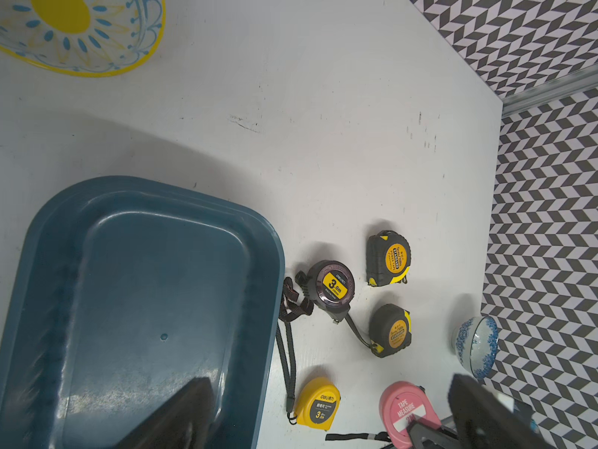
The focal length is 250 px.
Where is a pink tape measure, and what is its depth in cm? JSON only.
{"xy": [406, 406], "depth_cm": 29.3}
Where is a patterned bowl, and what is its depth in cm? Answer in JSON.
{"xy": [82, 38], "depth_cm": 19.7}
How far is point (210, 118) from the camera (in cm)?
26.9
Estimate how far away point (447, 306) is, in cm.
56.6
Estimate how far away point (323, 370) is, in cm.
37.0
